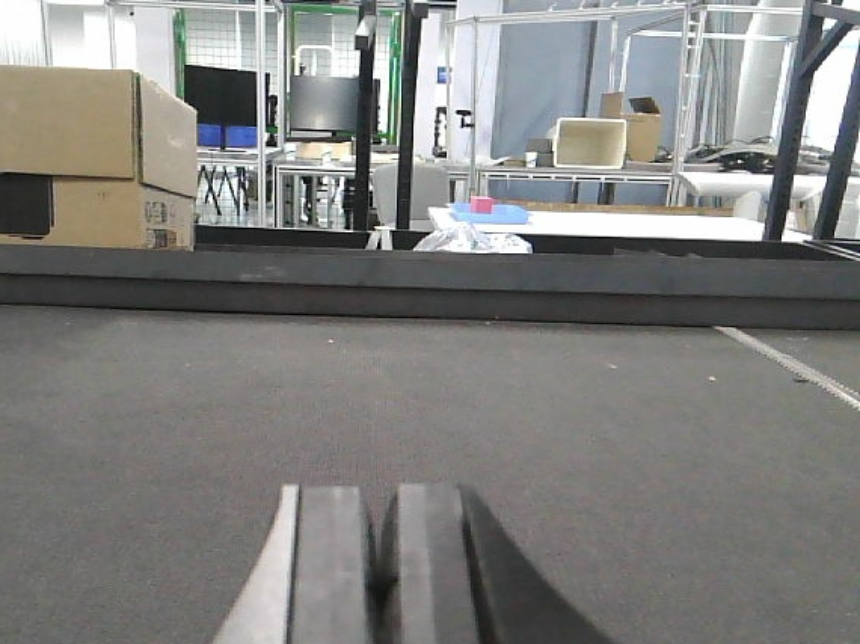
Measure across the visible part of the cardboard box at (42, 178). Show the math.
True span ≈ 20.7 cm
Edges: (40, 242), (47, 69)
Span in the image = √((47 − 40)² + (242 − 69)²) = 173 px
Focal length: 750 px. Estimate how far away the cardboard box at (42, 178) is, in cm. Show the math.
Distance from the camera = focal length × true span ÷ span in the image = 750 × 20.7 ÷ 173 = 89.7 cm
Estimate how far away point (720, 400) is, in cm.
69.2
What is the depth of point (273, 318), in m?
0.92
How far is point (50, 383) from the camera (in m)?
0.68
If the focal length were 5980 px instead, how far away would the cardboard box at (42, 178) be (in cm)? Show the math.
Distance from the camera = focal length × true span ÷ span in the image = 5980 × 20.7 ÷ 173 = 715.5 cm
